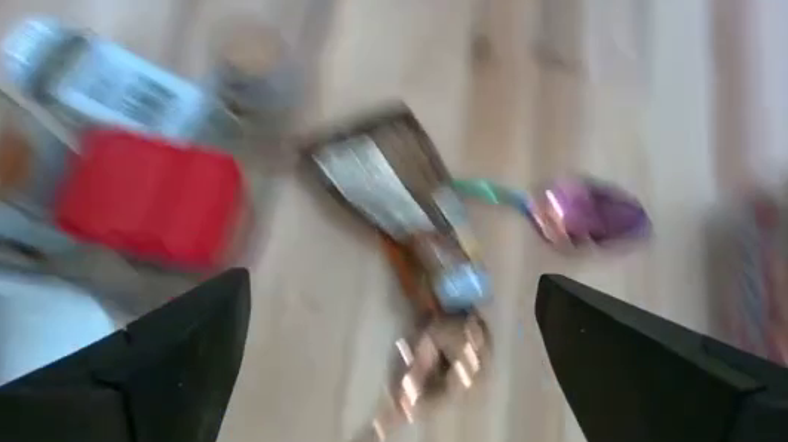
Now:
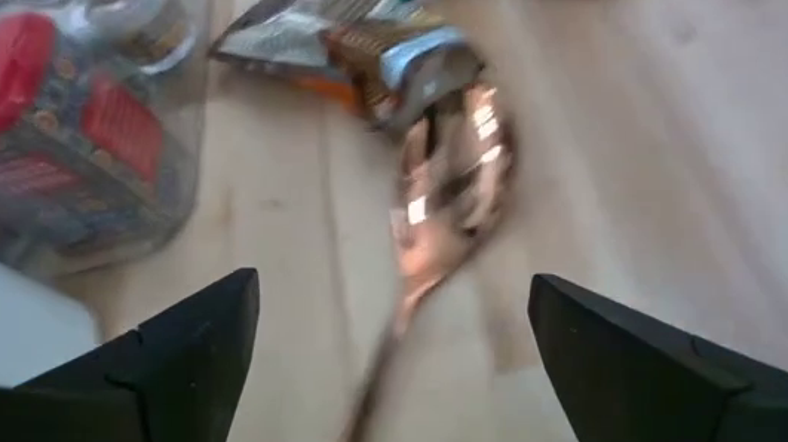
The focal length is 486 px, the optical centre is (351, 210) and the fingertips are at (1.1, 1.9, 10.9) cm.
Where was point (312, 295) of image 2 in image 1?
[323, 390]
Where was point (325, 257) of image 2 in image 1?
[340, 365]
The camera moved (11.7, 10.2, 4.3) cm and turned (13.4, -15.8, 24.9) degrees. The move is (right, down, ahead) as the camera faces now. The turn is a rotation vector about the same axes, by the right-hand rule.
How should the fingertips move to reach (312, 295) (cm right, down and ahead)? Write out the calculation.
Match in image 1: (323, 390)
Lens distortion: small
Without the rotation = (323, 390) rotated by (-13.4, 15.8, -24.9) degrees = (582, 506)
Parallax in x = 582 - 312 = 270 px
Pixels from centre = 582 - 351 = 231 px
Depth = (focal length * move right - pixels from centre * move ahead) / parallax = (486 * 11.7 - 231 * 4.3) / 270 = (5686.2 - 993.3) / 270 = 4692.9 / 270 = 17.4 cm
Right of the camera = (x - centre x) * depth / focal length = (312 - 351) * 17.4 / 486 = -1.4 cm
Down from the camera = (y - centre y) * depth / focal length = (295 - 210) * 17.4 / 486 = 3.0 cm
Offset = (right, down, depth) - fingertips = (-1.4, 3.0, 17.4) - (1.1, 1.9, 10.9) = (-2.5, 1.1, 6.5) cm
Between the fingers? no
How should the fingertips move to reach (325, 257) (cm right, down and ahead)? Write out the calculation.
Match in image 1: (340, 365)
Lens distortion: small
Without the rotation = (340, 365) rotated by (-13.4, 15.8, -24.9) degrees = (586, 469)
Parallax in x = 586 - 325 = 261 px
Pixels from centre = 586 - 351 = 235 px
Depth = (focal length * move right - pixels from centre * move ahead) / parallax = (486 * 11.7 - 235 * 4.3) / 261 = (5686.2 - 1010.5) / 261 = 4675.7 / 261 = 17.9 cm
Right of the camera = (x - centre x) * depth / focal length = (325 - 351) * 17.9 / 486 = -1.0 cm
Down from the camera = (y - centre y) * depth / focal length = (257 - 210) * 17.9 / 486 = 1.7 cm
Offset = (right, down, depth) - fingertips = (-1.0, 1.7, 17.9) - (1.1, 1.9, 10.9) = (-2.1, -0.2, 7.0) cm
Between the fingers? no
